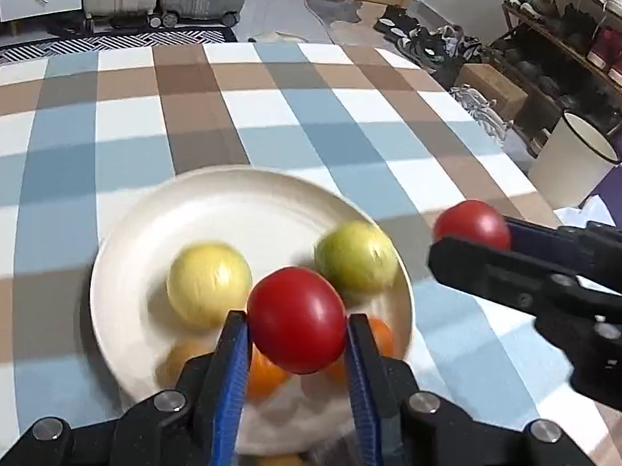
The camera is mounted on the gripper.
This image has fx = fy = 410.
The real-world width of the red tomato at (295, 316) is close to 3 cm.
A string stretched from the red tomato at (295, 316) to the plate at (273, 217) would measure 19 cm.
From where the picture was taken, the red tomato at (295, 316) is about 11 cm away.
